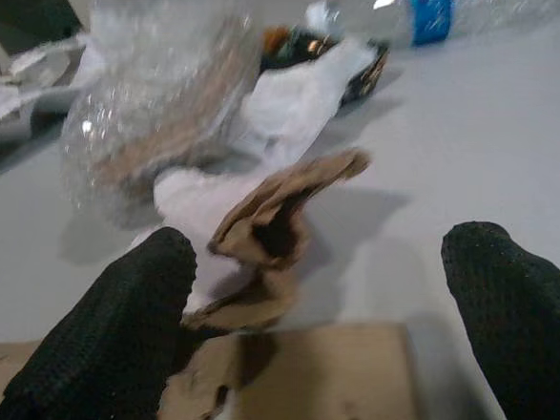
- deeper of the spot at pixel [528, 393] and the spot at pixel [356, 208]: spot at pixel [356, 208]
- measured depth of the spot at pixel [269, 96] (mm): 191
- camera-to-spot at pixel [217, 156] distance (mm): 195
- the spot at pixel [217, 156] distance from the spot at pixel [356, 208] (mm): 79
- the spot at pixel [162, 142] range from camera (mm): 184
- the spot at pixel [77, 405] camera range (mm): 57
